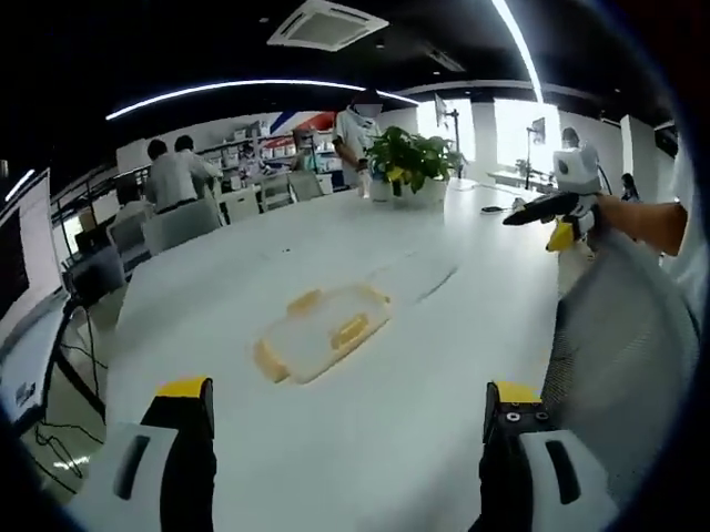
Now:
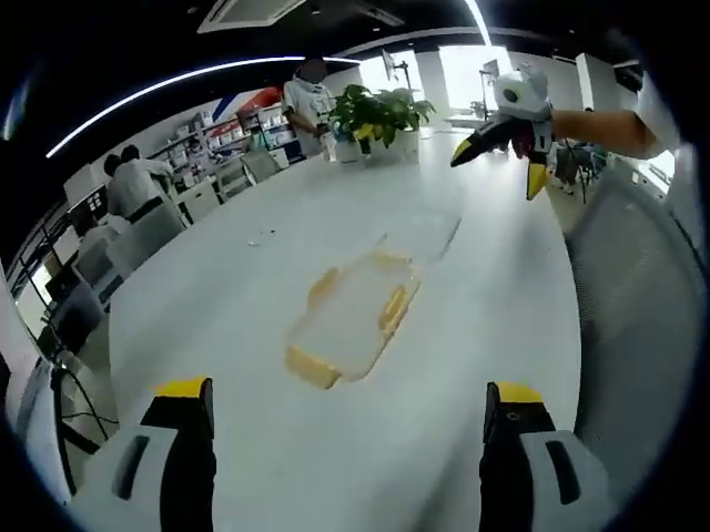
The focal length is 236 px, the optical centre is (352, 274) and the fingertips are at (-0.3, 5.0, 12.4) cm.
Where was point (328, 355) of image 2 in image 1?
[286, 357]
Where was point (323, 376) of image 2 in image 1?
[274, 371]
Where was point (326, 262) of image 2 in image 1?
[316, 283]
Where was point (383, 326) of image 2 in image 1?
[336, 346]
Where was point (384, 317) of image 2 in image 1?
[338, 338]
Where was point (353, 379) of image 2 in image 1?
[298, 382]
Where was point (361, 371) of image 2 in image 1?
[306, 377]
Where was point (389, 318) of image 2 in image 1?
[344, 341]
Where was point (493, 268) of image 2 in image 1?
[465, 321]
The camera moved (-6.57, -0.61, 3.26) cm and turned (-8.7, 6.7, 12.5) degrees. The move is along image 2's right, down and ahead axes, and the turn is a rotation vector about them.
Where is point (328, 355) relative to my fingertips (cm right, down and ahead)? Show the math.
Match in image 1: (286, 357)
Lens distortion: small
Corrected for the turn = (286, 357) rotated by (8.7, -6.7, -12.5) degrees = (275, 336)
Shift in x = 275 − 328 = -53 px
Pixels from centre = 275 − 352 = -77 px
Depth = (focal length × move right − pixels from centre × move ahead) ÷ shift = (236 × (-6.57) − (-77) × 3.26) ÷ (-53) = (-1550.52 − (-251.02)) ÷ (-53) = -1299.5 ÷ (-53) = 24.5 cm
Right of the camera ≈ -2.6 cm
Down from the camera ≈ 8.9 cm
From the fingertips = (right, down, depth) − fingertips = (-2.6, 8.9, 24.5) − (-0.3, 5.0, 12.4) = (-2.3, 3.9, 12.1) cm
Is that point where the fingertips would close? no
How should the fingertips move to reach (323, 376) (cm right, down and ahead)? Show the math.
Match in image 1: (274, 371)
Lens distortion: small
Corrected for the turn = (274, 371) rotated by (8.7, -6.7, -12.5) degrees = (267, 351)
Shift in x = 267 − 323 = -56 px
Pixels from centre = 267 − 352 = -85 px
Depth = (focal length × move right − pixels from centre × move ahead) ÷ shift = (236 × (-6.57) − (-85) × 3.26) ÷ (-56) = (-1550.52 − (-277.1)) ÷ (-56) = -1273.42 ÷ (-56) = 22.7 cm
Right of the camera ≈ -3.0 cm
Down from the camera ≈ 10.6 cm
From the fingertips = (right, down, depth) − fingertips = (-3.0, 10.6, 22.7) − (-0.3, 5.0, 12.4) = (-2.7, 5.6, 10.3) cm
Is that point where the fingertips would close? no
